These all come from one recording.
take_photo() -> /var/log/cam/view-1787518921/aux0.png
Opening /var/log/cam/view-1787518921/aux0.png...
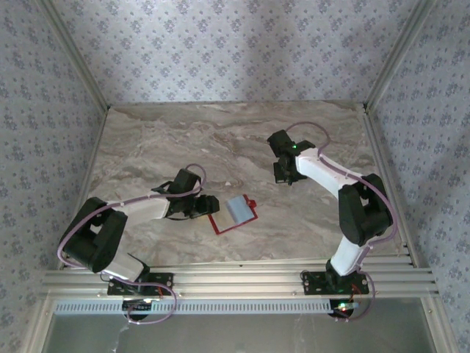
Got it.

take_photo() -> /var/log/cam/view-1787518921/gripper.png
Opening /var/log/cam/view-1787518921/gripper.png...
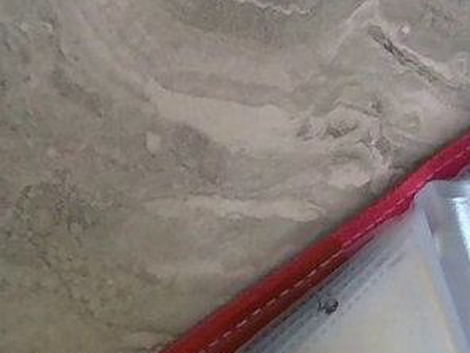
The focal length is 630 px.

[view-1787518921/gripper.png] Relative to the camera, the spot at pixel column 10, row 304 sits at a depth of 84 mm.
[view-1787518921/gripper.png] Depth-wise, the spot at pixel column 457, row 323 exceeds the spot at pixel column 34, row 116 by 45 mm.
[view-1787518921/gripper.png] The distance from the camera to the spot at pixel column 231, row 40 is 96 mm.
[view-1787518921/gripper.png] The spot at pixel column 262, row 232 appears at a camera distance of 105 mm.
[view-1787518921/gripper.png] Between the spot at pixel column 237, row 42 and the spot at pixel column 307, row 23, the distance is 14 mm.
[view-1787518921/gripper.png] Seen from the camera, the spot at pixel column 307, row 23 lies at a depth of 103 mm.
